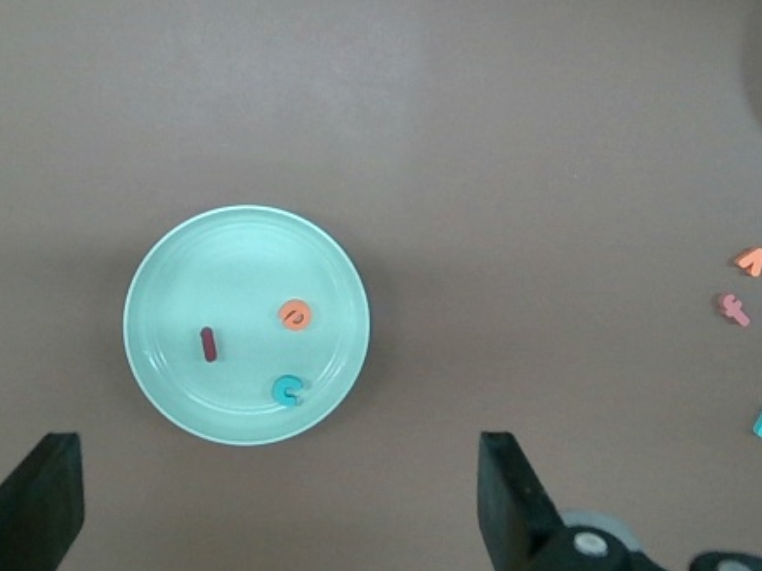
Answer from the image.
| width of the pale mint-green round plate (inches) | 8 |
| the pale mint-green round plate z-depth (inches) | 22 |
